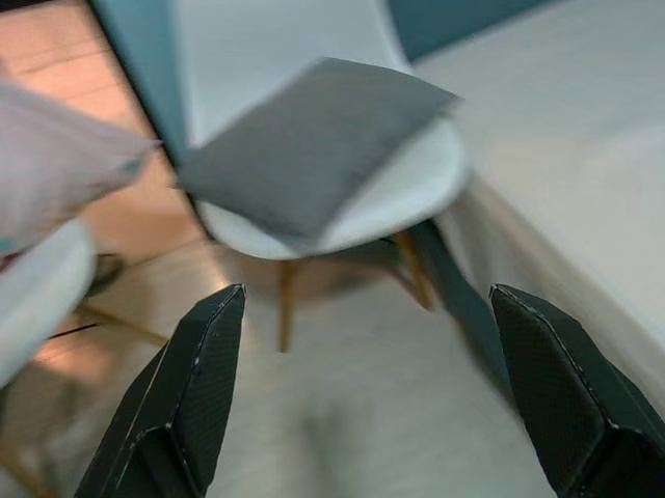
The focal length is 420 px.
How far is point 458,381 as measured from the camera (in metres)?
0.839

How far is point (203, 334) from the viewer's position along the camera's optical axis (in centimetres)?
8.3

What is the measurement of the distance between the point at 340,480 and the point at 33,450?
24.23 inches

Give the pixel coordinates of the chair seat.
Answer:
[416, 192]

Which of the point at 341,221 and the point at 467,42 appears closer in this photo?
the point at 341,221

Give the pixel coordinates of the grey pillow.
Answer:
(312,129)

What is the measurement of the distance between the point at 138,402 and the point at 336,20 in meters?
0.836

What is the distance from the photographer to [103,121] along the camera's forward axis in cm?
68.2

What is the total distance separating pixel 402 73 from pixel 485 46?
0.251 m

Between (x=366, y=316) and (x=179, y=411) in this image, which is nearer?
(x=179, y=411)

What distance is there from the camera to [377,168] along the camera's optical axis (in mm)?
635

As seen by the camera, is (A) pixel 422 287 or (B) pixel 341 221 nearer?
(B) pixel 341 221

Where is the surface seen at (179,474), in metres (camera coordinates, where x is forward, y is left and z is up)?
(0.073, 0.027, -0.040)

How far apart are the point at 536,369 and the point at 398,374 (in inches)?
32.01

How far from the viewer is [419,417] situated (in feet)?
2.667

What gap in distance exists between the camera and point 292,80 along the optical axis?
2.558 ft

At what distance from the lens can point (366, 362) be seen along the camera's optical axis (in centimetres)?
88.1

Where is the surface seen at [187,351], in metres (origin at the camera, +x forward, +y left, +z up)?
(0.080, 0.028, -0.020)

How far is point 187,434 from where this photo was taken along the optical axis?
72mm
